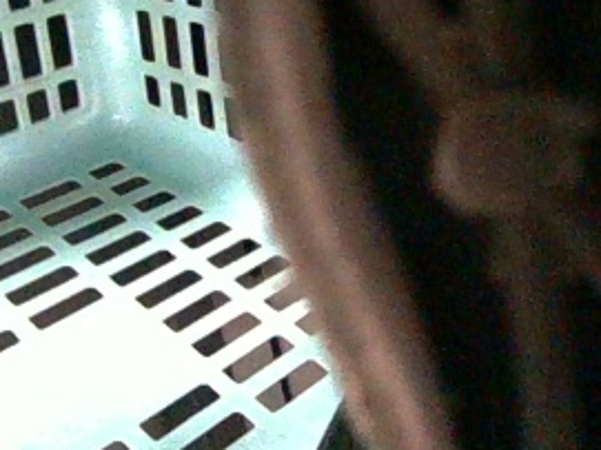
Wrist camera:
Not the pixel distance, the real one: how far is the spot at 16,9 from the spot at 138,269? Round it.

Measured in 3D, the distance from the spot at 16,9 to the spot at 138,269 is 4in.

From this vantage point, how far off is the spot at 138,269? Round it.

The distance between the lens and the spot at 138,269 is 12in.

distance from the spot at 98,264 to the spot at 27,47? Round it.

The 3D distance between the spot at 98,264 and the spot at 27,47 comes to 3in.

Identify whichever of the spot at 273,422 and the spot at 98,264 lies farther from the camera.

In terms of distance to the camera, between the spot at 273,422 and the spot at 98,264 the larger belongs to the spot at 98,264.

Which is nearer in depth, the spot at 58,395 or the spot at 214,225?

Looking at the spot at 58,395 and the spot at 214,225, what sits nearer the lens is the spot at 58,395.

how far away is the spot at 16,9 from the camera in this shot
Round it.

The camera sees the spot at 16,9 at a depth of 12in.

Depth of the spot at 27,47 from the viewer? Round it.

The z-distance from the camera to the spot at 27,47 is 13in.

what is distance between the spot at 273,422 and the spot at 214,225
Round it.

As the crow flies, the spot at 273,422 to the spot at 214,225 is 3in.

